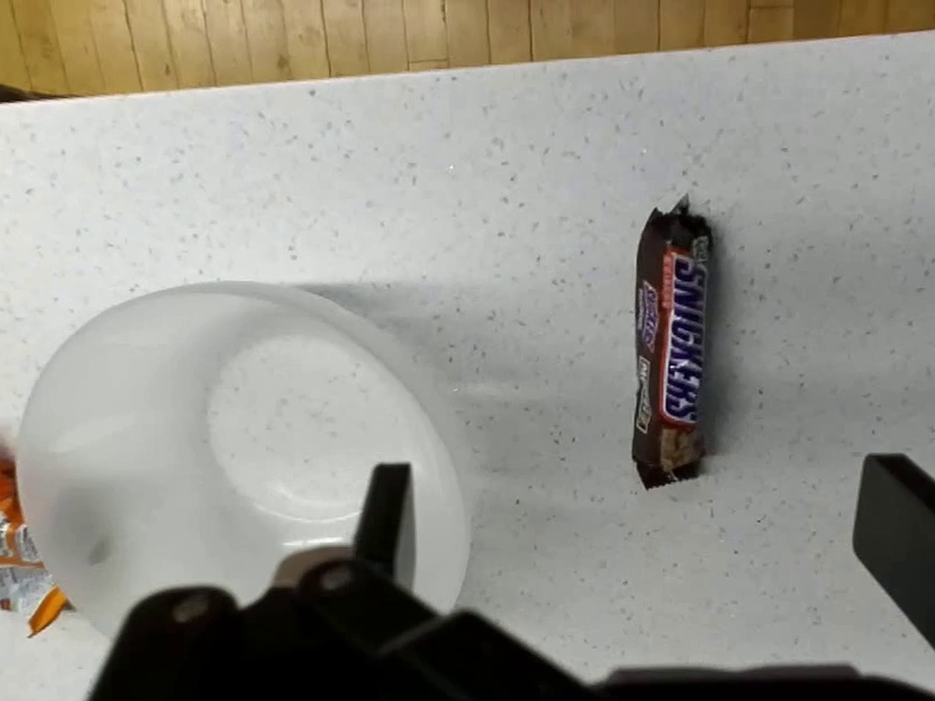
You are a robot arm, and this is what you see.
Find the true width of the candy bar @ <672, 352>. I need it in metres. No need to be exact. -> 0.03 metres
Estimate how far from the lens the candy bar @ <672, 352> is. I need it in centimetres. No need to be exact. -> 36 centimetres
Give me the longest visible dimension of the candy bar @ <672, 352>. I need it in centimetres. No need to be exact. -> 13 centimetres
